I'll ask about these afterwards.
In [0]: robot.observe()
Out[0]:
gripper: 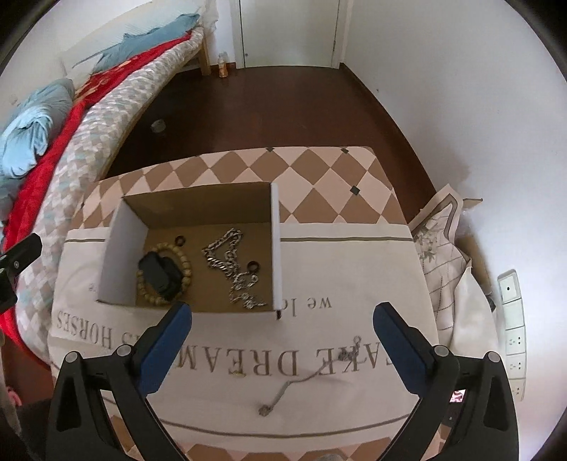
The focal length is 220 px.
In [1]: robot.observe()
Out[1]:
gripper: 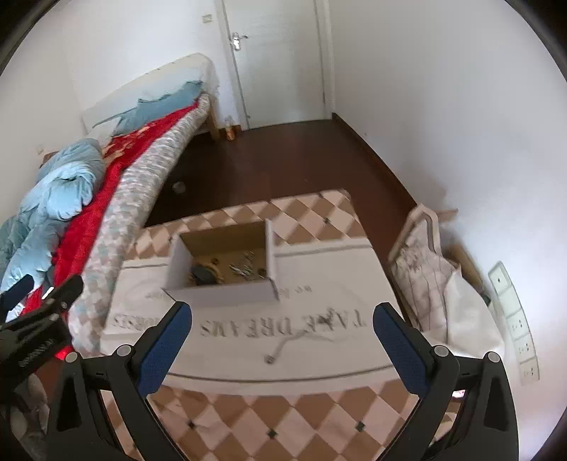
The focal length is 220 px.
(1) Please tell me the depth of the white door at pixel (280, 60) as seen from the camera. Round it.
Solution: Around 149 centimeters
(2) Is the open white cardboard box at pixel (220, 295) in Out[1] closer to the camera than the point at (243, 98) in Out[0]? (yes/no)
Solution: Yes
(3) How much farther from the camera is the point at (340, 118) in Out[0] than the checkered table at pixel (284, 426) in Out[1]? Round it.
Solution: 90 centimeters
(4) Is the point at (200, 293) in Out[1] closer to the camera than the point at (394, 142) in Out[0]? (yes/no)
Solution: Yes
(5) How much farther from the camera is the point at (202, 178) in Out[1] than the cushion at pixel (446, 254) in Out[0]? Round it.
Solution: 97 centimeters
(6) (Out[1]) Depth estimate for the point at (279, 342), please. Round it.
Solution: Around 31 centimeters
